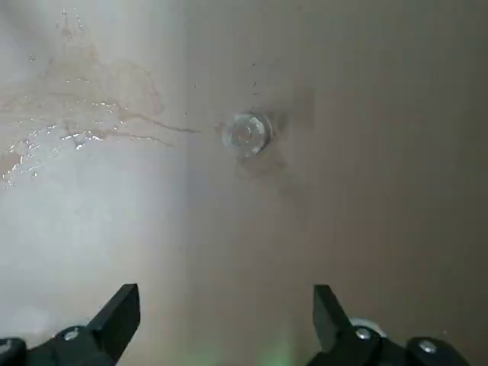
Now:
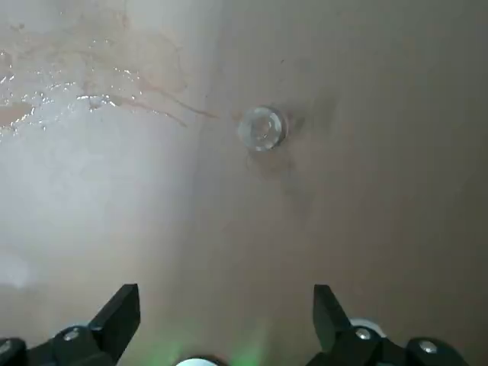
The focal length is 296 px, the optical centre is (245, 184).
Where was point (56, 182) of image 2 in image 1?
[56, 224]
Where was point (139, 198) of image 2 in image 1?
[139, 225]
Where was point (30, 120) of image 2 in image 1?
[21, 168]
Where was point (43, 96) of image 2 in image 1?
[28, 143]
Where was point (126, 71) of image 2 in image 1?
[104, 104]
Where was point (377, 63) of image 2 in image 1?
[347, 49]
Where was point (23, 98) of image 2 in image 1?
[10, 149]
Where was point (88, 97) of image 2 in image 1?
[71, 137]
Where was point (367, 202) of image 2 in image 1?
[364, 188]
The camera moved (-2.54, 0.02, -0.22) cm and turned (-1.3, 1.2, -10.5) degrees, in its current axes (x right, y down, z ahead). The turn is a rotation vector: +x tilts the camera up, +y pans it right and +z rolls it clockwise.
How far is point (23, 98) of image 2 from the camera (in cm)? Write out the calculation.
Same point in image 1: (10, 149)
Lens distortion: small
Corrected for the turn = (10, 149) rotated by (1.3, -1.2, 10.5) degrees = (10, 98)
Shift in x = 10 - 23 = -13 px
Pixels from centre = 10 - 245 = -235 px
Depth = (focal length * move right - pixels from centre * move ahead) / shift = (296 * (-2.54) - (-235) * (-0.22)) / (-13) = (-751.84 - 51.7) / (-13) = -803.54 / (-13) = 61.8 cm
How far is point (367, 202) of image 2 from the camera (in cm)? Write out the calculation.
Same point in image 1: (364, 188)
Lens distortion: small
Corrected for the turn = (364, 188) rotated by (1.3, -1.2, 10.5) degrees = (355, 202)
Shift in x = 355 - 367 = -12 px
Pixels from centre = 355 - 245 = 110 px
Depth = (focal length * move right - pixels from centre * move ahead) / shift = (296 * (-2.54) - 110 * (-0.22)) / (-12) = (-751.84 - (-24.2)) / (-12) = -727.64 / (-12) = 60.6 cm
